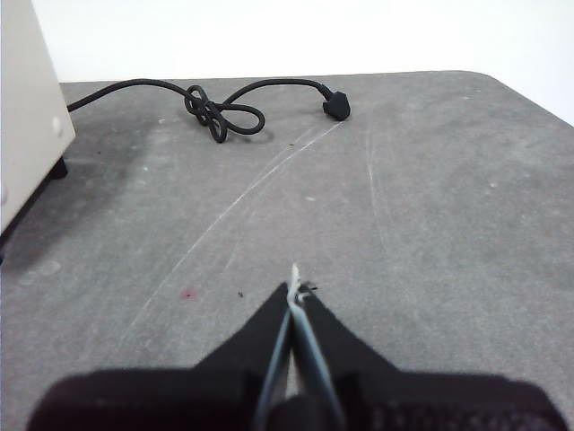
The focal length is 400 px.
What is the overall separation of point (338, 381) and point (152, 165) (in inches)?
16.31

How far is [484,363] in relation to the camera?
0.240 meters

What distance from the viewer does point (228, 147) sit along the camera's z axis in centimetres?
48.0

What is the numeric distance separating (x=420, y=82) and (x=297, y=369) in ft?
2.176

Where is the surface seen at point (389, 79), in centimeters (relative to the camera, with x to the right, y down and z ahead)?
(16.5, -23.3, 70.1)

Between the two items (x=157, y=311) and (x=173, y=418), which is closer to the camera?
(x=173, y=418)

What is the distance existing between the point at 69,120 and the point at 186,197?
152mm

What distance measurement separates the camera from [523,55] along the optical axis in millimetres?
728

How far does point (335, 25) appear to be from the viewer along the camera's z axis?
67.9 cm

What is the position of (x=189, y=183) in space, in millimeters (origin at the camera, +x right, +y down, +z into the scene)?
(-106, -31, 411)

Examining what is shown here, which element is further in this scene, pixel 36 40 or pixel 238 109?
pixel 238 109

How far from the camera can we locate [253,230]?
0.345 m

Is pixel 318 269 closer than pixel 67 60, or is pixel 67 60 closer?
pixel 318 269

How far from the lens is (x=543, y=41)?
0.716 metres

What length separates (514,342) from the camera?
251mm

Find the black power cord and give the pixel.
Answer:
[215,112]

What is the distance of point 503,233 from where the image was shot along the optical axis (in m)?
0.341

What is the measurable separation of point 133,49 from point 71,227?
0.440 meters
